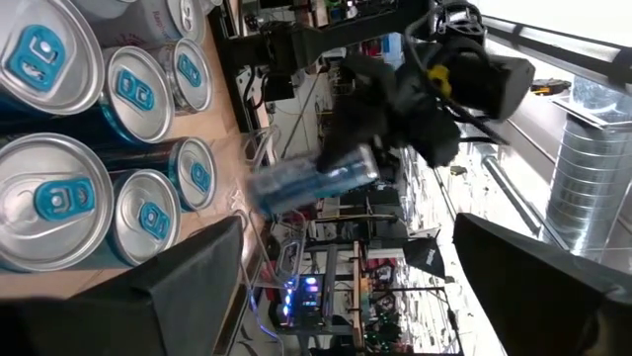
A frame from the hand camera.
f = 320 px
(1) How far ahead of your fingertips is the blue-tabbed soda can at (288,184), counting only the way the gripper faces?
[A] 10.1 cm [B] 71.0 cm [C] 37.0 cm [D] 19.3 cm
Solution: D
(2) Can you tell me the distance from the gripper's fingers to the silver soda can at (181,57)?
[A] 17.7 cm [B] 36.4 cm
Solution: A
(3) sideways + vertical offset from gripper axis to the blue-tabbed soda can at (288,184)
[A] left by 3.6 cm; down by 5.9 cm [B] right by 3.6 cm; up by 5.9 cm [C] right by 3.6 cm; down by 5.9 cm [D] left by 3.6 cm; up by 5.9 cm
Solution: A
